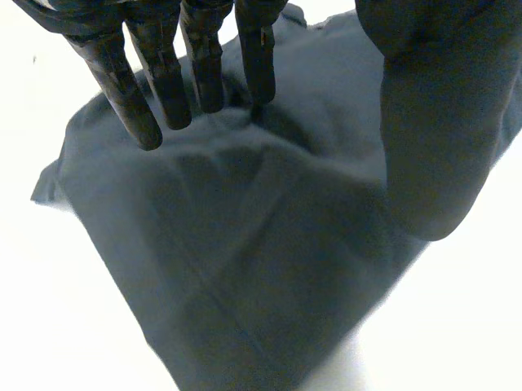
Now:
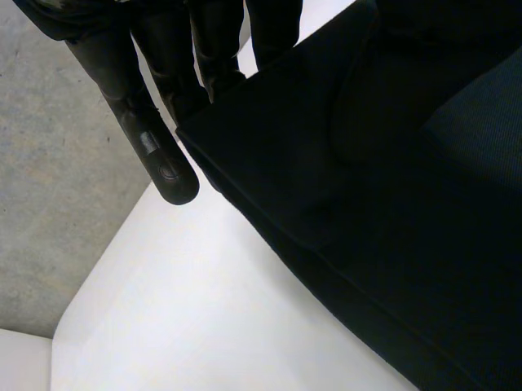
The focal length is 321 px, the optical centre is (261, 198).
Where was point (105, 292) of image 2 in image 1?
out of view
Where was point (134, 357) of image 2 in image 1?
out of view
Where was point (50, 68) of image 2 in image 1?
out of view
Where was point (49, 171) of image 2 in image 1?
out of view
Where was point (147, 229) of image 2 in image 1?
[38, 141]
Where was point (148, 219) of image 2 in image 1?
[43, 135]
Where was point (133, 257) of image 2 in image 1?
[14, 158]
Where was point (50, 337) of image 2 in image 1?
out of view
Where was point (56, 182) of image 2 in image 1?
out of view
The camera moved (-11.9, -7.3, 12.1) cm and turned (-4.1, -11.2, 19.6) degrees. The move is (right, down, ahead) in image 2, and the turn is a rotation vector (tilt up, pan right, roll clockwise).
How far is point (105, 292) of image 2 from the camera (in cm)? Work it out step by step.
In image 1: out of view, so can't triangulate
Depth by eye ≈ 49.8 cm
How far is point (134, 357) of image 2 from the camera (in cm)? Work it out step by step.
In image 1: out of view, so can't triangulate
Depth by eye ≈ 36.2 cm
